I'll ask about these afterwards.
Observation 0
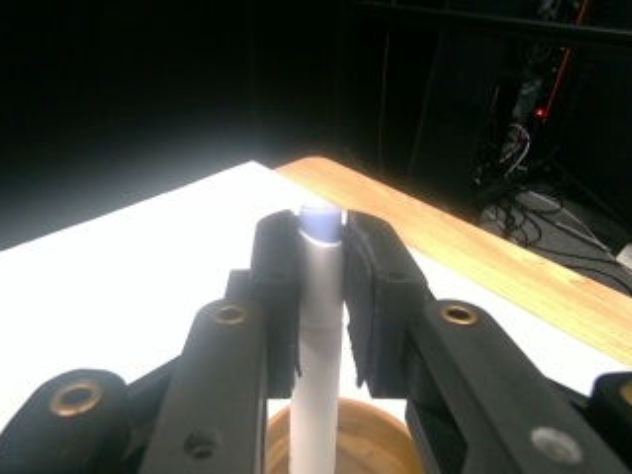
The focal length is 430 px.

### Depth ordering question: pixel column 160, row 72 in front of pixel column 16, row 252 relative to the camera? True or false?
false

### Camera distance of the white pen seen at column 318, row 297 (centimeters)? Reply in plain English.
Approximately 10.0 cm.

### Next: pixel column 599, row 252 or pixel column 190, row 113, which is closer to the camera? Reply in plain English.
It's pixel column 190, row 113.

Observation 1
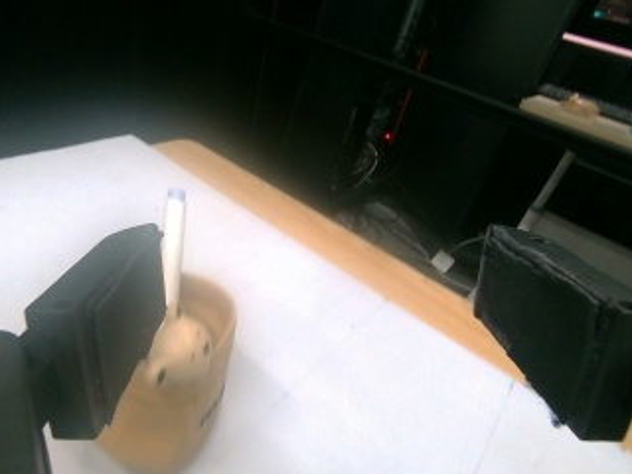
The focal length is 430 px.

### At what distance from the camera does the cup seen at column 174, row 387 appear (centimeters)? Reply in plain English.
18.7 cm or so.

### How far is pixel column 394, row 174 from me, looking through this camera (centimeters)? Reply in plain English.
Its depth is about 203.3 cm.

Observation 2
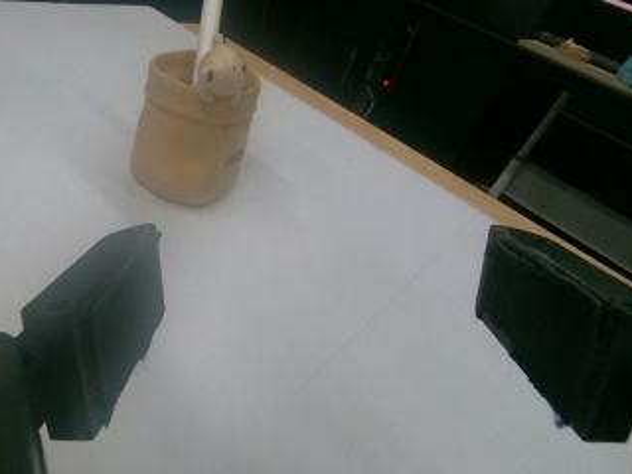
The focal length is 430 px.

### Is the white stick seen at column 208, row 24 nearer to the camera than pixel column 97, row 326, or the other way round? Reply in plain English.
It looks like pixel column 97, row 326 is nearer.

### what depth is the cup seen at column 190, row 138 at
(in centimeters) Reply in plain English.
Close to 25.1 cm.

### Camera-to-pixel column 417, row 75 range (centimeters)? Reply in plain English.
Roughly 184.9 cm.

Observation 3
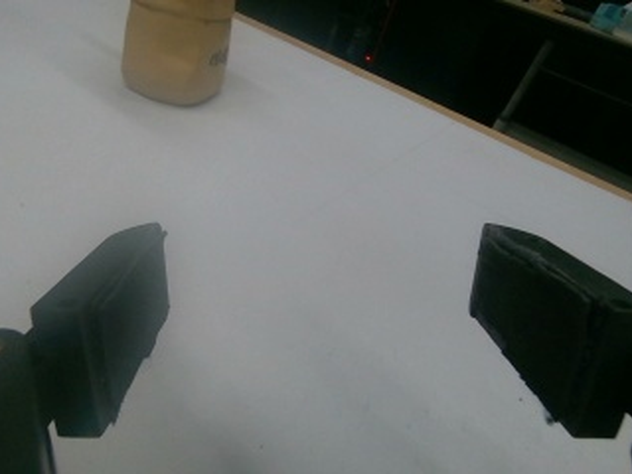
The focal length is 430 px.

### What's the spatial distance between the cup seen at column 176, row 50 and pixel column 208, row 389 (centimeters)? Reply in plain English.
The distance is about 22.7 cm.

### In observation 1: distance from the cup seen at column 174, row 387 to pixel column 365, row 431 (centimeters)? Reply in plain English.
About 14.7 cm, straight-line.

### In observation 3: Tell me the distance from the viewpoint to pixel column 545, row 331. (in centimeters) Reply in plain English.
It's 7.9 cm away.

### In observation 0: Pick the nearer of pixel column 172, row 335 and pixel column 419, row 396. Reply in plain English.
The closer one is pixel column 419, row 396.

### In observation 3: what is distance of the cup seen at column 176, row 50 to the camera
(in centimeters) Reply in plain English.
The cup seen at column 176, row 50 sits about 27.5 cm away.

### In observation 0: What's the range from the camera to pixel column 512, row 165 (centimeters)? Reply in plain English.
Roughly 168.1 cm.

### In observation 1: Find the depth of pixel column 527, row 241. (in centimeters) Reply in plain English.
Pixel column 527, row 241 sits about 9.1 cm away.

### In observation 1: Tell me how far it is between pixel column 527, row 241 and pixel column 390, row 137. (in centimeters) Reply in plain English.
roughly 195.8 cm

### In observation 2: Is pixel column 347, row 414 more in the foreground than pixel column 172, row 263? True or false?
true

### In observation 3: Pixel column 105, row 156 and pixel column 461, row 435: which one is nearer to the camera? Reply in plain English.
That would be pixel column 461, row 435.

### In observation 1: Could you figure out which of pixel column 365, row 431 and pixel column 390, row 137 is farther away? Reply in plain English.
Pixel column 390, row 137 is more distant.

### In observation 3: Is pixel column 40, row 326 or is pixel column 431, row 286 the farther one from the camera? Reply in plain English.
Looks like pixel column 431, row 286.

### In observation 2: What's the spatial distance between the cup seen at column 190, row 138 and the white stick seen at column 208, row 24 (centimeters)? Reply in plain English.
I'd say 6.7 cm.

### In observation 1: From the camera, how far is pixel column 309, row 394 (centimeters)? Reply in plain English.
It's 29.4 cm away.

